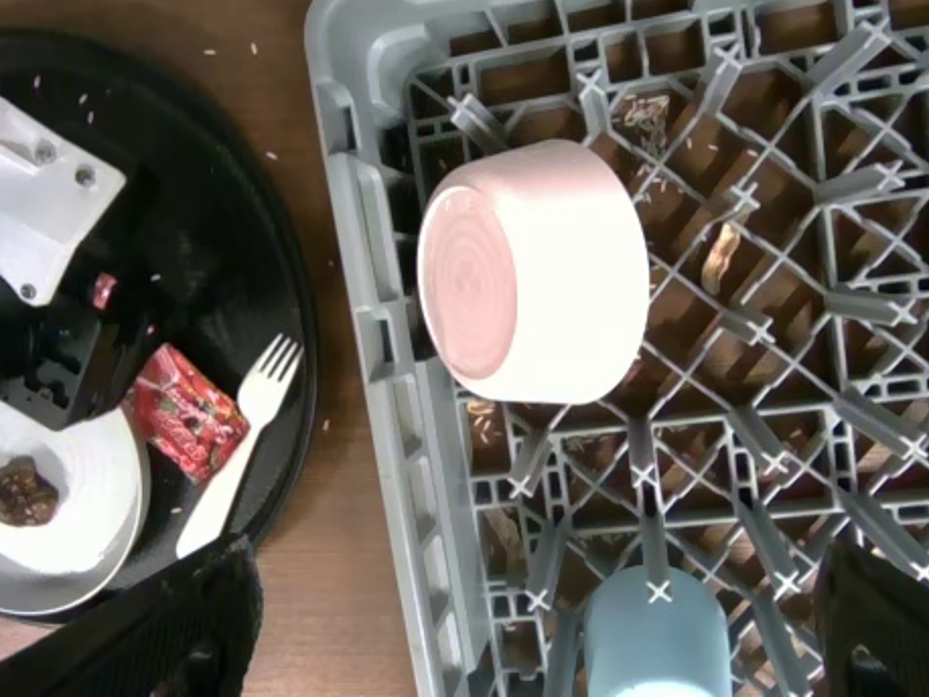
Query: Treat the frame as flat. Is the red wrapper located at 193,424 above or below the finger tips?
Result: Above.
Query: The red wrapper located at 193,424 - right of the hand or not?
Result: No.
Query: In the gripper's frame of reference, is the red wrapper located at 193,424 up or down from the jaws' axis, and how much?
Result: Down by 14.2 cm.
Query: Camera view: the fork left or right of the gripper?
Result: Left.
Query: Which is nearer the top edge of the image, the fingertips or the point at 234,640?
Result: The fingertips.
